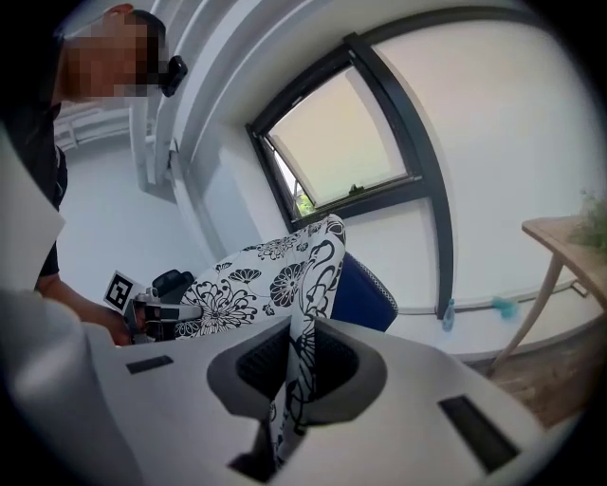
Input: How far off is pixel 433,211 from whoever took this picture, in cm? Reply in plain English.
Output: From the lens, pixel 433,211 is about 54.0 centimeters away.
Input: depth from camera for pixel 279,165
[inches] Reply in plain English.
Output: Pixel 279,165 lies at roughly 36.4 inches from the camera.
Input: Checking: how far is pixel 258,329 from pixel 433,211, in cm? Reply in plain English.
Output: Pixel 258,329 and pixel 433,211 are 82.4 centimeters apart.
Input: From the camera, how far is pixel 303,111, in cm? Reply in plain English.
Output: From where the picture was taken, pixel 303,111 is about 71.4 centimeters away.
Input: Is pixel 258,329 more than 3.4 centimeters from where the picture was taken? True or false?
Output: true
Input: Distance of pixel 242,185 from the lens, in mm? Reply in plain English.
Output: Pixel 242,185 has a depth from the camera of 775 millimeters.
